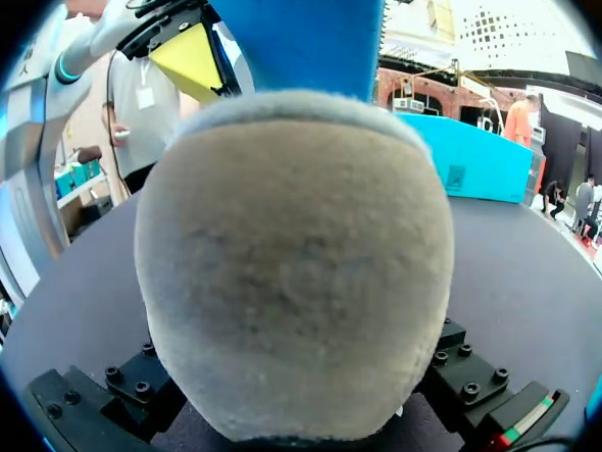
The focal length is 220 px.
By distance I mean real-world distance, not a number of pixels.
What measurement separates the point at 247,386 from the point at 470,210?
382 mm

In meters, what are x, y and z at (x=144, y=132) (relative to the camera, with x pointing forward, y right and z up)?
(0.700, -0.697, 0.420)

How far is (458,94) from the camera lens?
3811 mm

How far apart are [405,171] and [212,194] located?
0.129ft

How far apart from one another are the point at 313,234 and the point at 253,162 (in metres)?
0.017

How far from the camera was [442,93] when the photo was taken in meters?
4.025

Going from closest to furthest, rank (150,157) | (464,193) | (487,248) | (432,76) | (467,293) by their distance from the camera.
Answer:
(467,293) → (487,248) → (464,193) → (150,157) → (432,76)

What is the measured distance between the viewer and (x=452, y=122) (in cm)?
25.9

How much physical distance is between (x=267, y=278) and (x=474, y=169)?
0.431 m

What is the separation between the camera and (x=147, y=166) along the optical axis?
75.9 centimetres

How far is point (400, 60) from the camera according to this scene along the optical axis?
12.811ft

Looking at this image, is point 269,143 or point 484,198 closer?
point 269,143

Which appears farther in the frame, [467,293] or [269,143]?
[467,293]

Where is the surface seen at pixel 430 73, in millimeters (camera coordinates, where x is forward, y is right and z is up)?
(3853, 3355, 4075)

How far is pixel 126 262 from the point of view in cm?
18.3

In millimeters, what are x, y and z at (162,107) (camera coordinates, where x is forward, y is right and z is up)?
(733, -643, 550)

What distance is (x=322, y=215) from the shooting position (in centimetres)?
3.8

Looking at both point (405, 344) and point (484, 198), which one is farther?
point (484, 198)

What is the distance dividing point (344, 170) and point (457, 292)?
6.71 inches

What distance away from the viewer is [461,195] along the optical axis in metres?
0.321

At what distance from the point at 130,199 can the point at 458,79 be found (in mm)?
6834

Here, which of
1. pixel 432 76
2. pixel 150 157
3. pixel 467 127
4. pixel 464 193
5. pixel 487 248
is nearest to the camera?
pixel 487 248

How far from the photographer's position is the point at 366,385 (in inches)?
1.50
